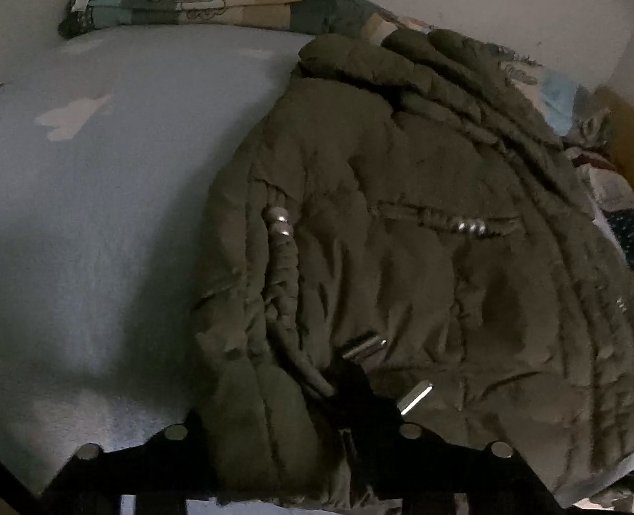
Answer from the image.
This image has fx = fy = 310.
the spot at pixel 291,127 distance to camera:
181 mm
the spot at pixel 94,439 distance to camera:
87 mm
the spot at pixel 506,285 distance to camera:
152 mm
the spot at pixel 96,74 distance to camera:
288 mm
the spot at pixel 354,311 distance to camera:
120 mm
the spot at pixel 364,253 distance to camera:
140 mm
